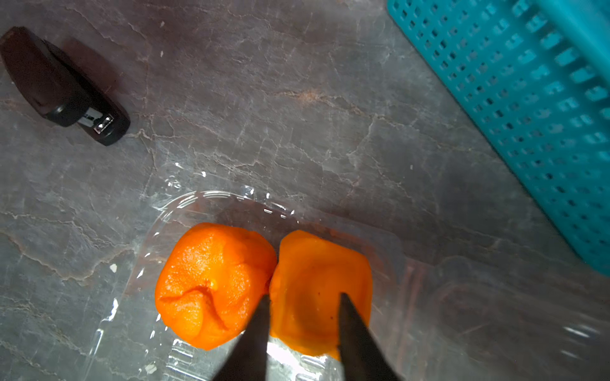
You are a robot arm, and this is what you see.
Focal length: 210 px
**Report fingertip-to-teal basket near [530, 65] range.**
6.8 inches

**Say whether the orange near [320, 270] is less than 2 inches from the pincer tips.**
yes

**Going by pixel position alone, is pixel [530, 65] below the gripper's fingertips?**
no

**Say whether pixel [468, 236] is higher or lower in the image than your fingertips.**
higher

